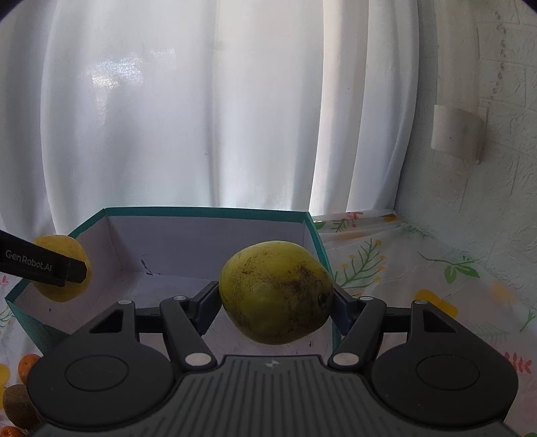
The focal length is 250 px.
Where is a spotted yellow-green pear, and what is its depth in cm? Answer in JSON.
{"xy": [275, 289], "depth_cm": 10.1}
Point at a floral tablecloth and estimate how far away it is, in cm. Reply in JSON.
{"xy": [419, 269], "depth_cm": 36.0}
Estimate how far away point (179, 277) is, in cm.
33.8
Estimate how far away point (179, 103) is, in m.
0.328
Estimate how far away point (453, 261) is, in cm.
37.2
